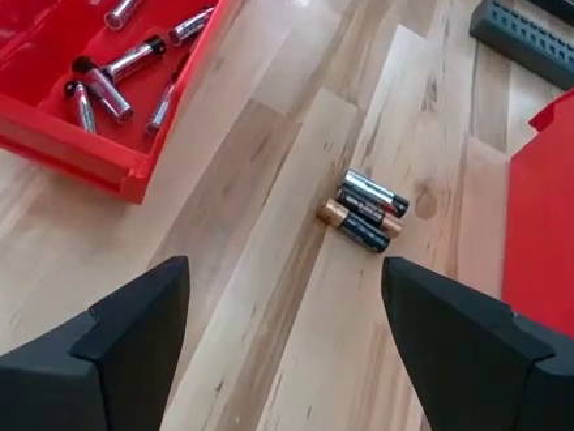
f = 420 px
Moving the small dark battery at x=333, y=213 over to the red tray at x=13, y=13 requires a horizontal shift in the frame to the left.
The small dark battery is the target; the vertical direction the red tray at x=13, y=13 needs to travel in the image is down.
